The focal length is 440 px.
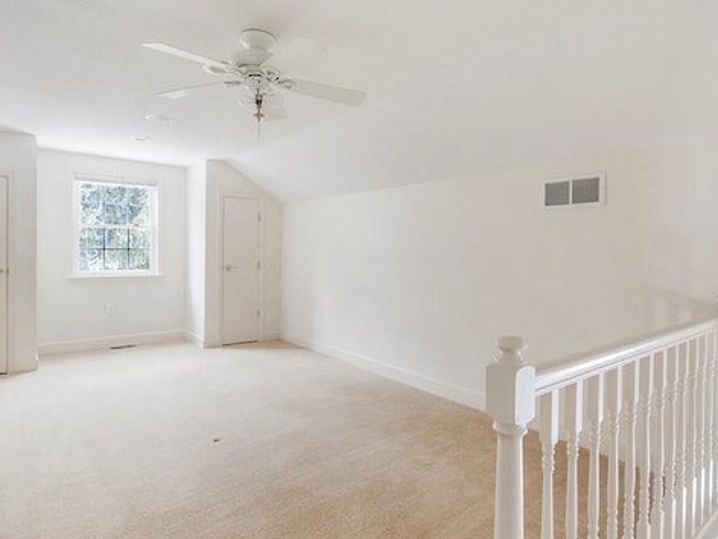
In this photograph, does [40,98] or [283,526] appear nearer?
[283,526]

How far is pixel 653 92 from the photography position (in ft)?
7.72

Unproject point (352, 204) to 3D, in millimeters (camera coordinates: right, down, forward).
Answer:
(-73, -739, 5052)

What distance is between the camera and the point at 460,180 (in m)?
3.83

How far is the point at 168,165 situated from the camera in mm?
6097

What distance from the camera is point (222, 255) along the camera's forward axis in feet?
19.4

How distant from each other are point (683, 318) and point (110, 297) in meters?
6.01

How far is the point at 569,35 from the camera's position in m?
2.19

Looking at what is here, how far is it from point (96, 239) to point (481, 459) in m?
5.23

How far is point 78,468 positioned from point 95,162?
13.5ft

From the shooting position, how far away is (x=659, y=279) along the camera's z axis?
8.81 feet

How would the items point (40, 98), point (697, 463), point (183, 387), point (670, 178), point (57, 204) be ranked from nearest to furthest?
point (697, 463) → point (670, 178) → point (40, 98) → point (183, 387) → point (57, 204)

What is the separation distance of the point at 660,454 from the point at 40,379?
5.09m

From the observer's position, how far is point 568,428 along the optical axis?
4.19 ft

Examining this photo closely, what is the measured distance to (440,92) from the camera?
2953mm

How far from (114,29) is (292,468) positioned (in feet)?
8.63

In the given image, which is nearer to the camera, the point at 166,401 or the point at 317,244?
the point at 166,401

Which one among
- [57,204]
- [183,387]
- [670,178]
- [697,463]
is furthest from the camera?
[57,204]

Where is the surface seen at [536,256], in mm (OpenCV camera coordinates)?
(1336, -99, 3318)

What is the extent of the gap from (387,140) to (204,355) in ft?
11.2

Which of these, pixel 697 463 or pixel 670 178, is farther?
pixel 670 178

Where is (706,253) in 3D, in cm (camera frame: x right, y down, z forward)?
(198, -9, 249)

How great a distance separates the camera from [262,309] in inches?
249
